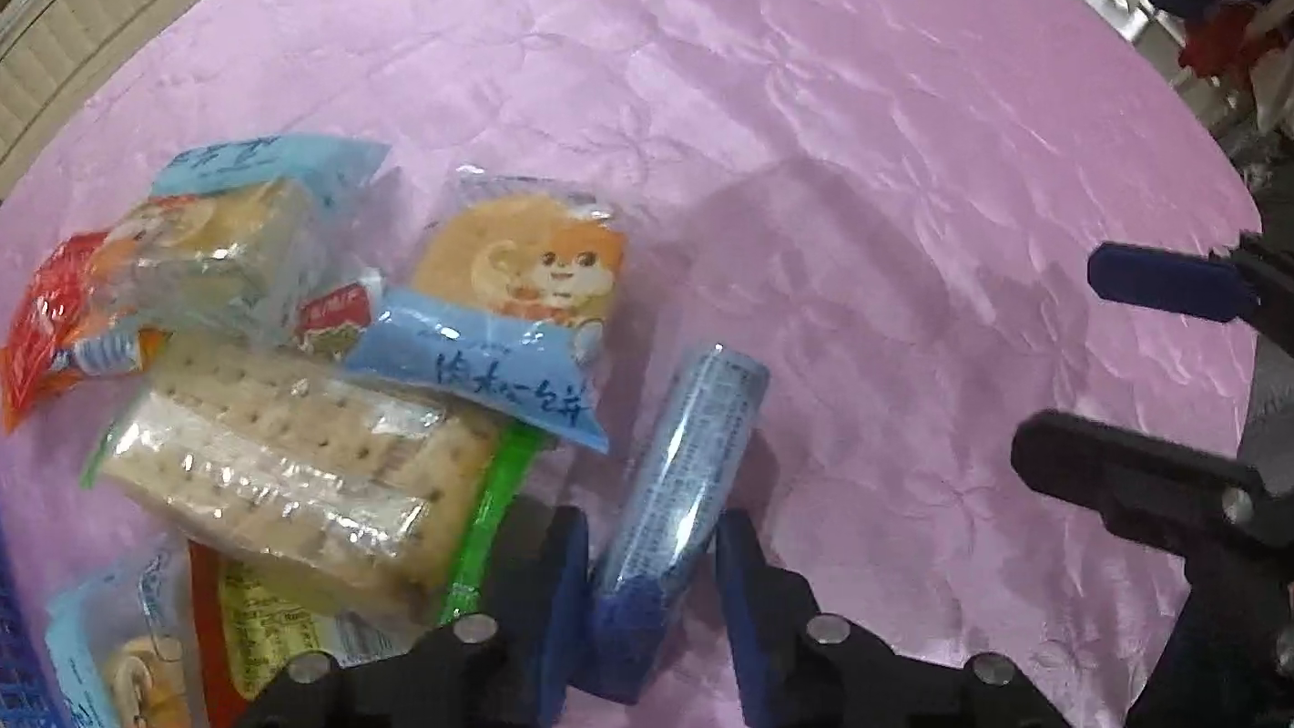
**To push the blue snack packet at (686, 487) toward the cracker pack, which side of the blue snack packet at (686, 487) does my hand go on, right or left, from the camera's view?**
right

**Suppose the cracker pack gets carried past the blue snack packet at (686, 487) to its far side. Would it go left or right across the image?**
right

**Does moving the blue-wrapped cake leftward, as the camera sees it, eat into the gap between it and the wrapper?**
no

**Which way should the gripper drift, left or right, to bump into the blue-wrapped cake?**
left

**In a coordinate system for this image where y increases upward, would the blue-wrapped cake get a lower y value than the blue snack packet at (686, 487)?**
no

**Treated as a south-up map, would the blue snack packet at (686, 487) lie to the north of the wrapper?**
yes

